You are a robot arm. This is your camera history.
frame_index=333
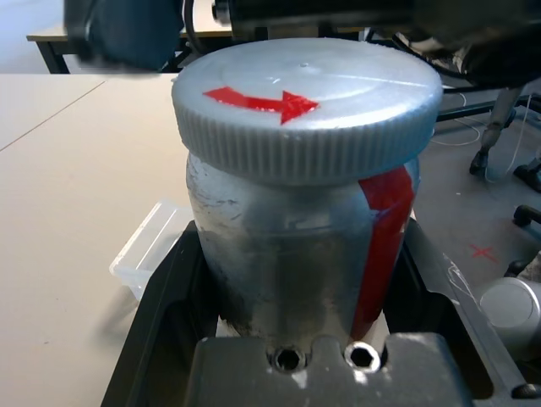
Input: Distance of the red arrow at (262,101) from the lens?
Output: 0.07 meters
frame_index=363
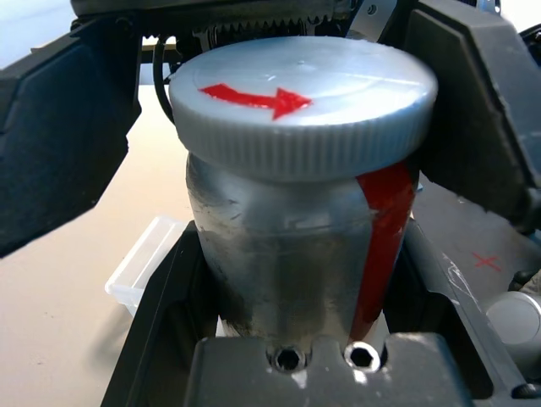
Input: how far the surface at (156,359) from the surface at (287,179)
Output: 0.05 meters
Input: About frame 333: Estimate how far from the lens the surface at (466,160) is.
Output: 1.61 meters
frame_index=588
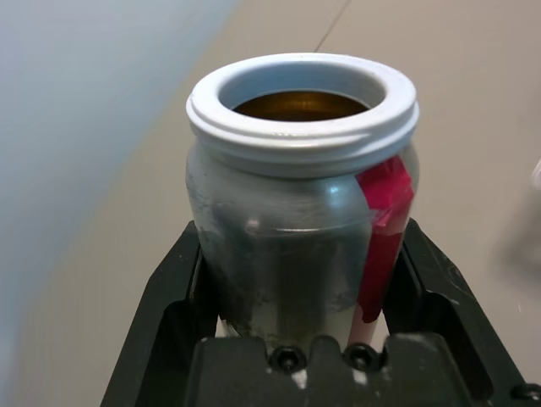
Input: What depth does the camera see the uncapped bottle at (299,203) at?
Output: 0.06 meters
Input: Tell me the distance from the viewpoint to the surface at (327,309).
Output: 0.08 meters
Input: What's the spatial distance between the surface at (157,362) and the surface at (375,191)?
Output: 0.06 meters
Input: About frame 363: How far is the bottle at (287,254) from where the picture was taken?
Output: 0.07 meters
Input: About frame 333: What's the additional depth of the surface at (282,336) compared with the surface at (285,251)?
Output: 0.02 meters
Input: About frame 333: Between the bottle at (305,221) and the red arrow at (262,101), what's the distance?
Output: 0.03 meters
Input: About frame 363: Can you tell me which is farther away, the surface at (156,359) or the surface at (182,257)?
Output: the surface at (182,257)
